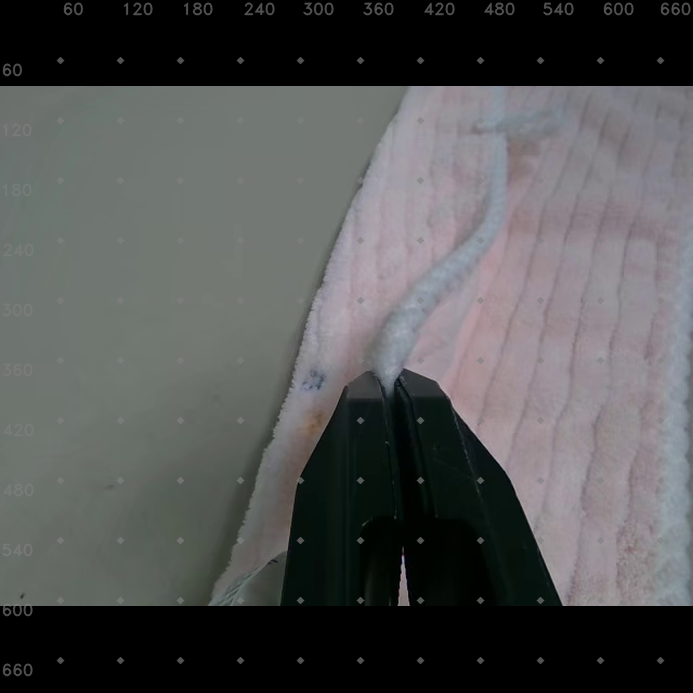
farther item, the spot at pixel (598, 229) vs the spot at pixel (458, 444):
the spot at pixel (598, 229)
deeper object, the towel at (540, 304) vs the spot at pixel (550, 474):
the towel at (540, 304)
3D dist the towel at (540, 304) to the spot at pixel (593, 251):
4 centimeters
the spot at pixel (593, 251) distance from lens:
19 centimeters
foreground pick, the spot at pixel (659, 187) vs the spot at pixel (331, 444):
the spot at pixel (331, 444)
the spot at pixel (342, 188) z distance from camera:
24 centimeters
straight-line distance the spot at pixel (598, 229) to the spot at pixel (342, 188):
13 centimeters
